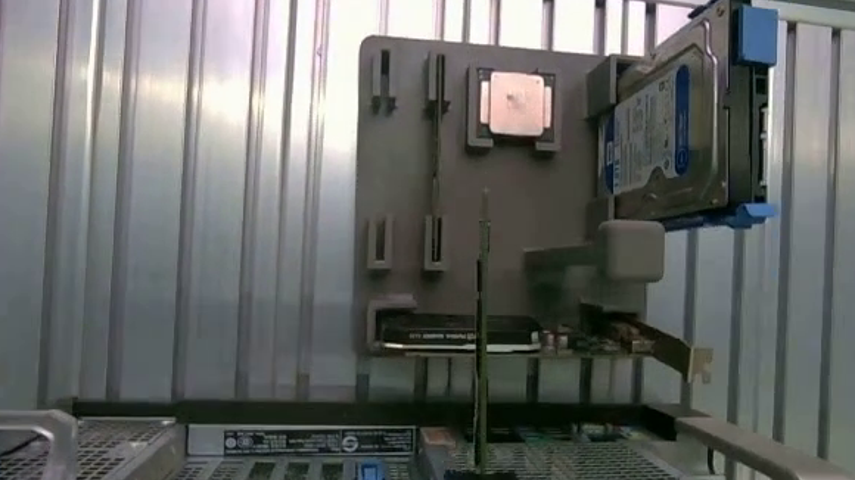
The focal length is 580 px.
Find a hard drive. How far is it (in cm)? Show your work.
Position in the image: (686, 127)
Edges: (680, 220), (693, 19)
Size in pixels = √((693 − 680)² + (220 − 19)²) = 201 px
True size ≈ 10.5 cm
Depth = focal length × true size / size in pixels = 580 × 10.5 / 201 = 30.3 cm
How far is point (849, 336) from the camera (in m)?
0.46
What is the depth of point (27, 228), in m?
0.36
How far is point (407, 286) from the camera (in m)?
0.39
